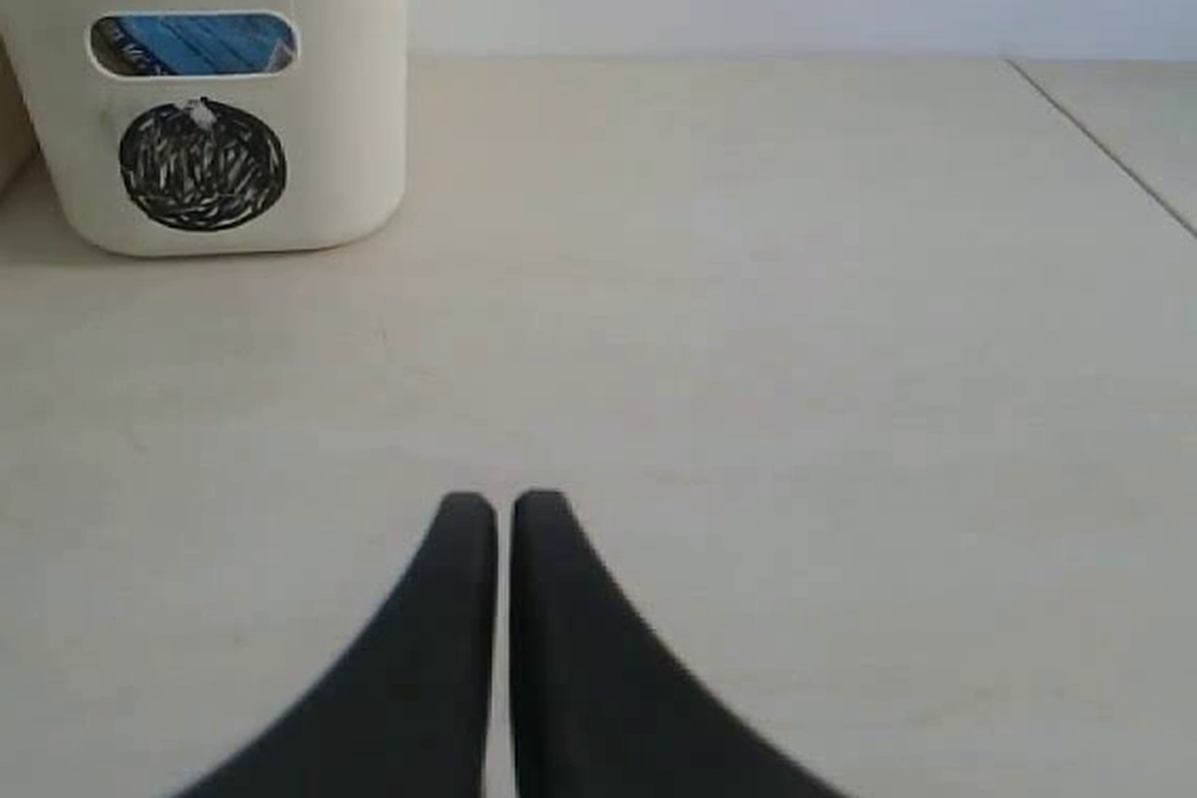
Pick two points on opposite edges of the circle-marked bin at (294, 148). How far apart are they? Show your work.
Real size ~ 15.7 cm
Edge pixels: (5, 39), (406, 39)
Size in pixels = 406 - 5 = 401 px
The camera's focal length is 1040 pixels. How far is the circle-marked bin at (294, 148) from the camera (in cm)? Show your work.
Distance = focal length * real size / size in pixels = 1040 * 15.7 / 401 = 40.7 cm
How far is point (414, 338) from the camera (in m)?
0.428
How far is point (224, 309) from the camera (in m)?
0.444
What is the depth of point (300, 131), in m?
0.434
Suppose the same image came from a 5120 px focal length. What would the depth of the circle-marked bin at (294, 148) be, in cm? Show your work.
Distance = focal length * real size / size in pixels = 5120 * 15.7 / 401 = 200.5 cm
